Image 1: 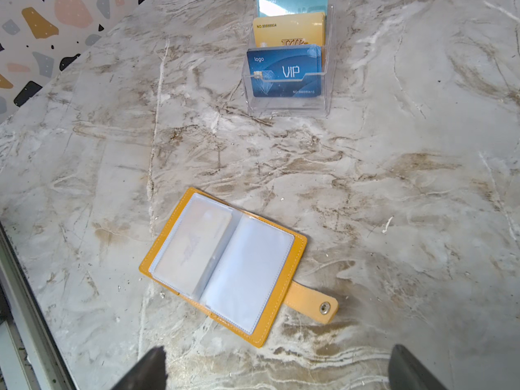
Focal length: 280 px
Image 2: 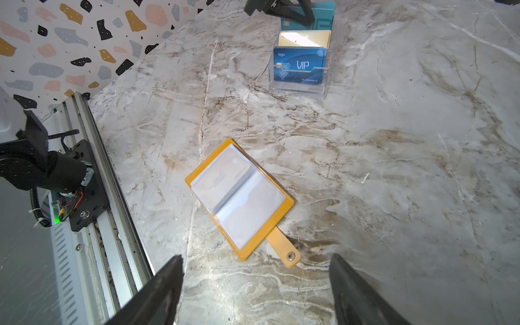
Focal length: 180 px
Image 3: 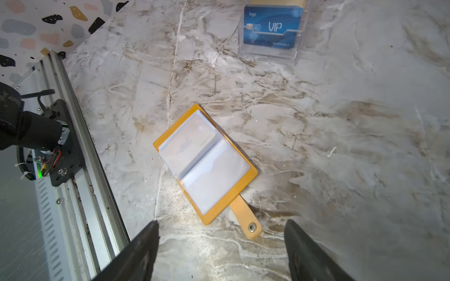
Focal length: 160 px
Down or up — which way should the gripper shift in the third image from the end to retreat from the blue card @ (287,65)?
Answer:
Down
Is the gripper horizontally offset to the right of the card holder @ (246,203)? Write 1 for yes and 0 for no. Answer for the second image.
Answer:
1
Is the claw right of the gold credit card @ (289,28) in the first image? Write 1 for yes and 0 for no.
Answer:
0
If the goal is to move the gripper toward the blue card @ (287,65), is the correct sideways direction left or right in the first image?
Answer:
Right
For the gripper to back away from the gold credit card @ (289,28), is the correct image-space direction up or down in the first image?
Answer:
Down
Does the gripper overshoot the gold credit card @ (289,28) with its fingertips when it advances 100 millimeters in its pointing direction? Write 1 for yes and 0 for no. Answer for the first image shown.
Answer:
0
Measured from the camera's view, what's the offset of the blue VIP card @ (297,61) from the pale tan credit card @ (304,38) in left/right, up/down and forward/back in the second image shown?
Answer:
Left by 12 millimeters, then down by 35 millimeters, then forward by 4 millimeters
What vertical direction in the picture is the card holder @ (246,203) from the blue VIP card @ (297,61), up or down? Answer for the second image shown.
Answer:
Down
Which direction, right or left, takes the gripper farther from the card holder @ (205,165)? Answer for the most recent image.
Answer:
Right
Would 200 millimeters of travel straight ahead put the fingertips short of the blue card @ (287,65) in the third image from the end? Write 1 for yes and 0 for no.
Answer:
1
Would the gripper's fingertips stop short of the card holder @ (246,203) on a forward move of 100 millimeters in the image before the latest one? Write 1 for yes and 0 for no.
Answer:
1
